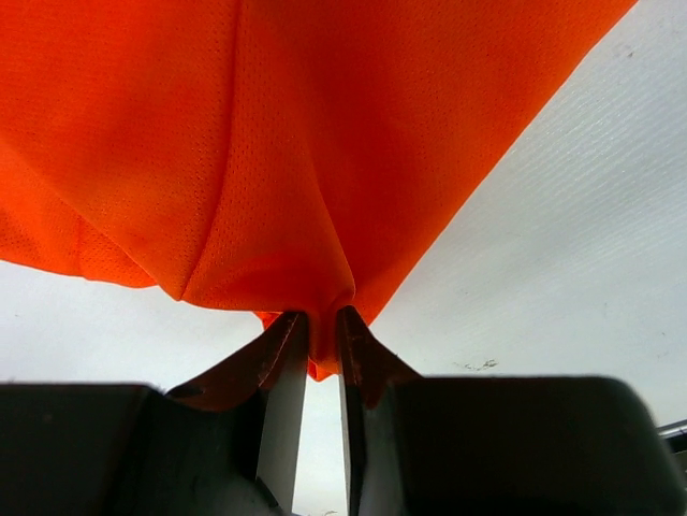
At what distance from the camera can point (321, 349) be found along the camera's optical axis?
0.160 metres

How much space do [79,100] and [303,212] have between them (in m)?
0.076

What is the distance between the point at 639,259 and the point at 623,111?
0.071 m

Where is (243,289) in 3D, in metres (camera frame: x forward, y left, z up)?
(0.152, 0.035, -0.009)

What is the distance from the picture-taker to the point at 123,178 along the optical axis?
138 millimetres

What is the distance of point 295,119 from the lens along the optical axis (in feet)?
0.416

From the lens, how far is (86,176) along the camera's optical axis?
139mm

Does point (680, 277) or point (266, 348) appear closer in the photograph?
point (266, 348)

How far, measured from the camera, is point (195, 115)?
124 mm

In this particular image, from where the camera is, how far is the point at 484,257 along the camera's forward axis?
0.569ft

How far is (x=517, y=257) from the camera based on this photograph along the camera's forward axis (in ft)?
0.566

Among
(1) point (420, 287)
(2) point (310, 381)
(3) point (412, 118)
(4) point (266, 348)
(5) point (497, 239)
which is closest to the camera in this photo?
(4) point (266, 348)

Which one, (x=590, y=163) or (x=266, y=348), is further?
(x=590, y=163)

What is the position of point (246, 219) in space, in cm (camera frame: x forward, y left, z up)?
(13.6, 3.0, 1.5)

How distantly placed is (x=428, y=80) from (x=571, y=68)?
4.0 cm

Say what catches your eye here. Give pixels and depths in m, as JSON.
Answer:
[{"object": "orange cloth", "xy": [279, 160], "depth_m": 0.129}]

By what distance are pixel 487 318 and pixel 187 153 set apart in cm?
15.0

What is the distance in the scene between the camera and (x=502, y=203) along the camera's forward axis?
155 mm
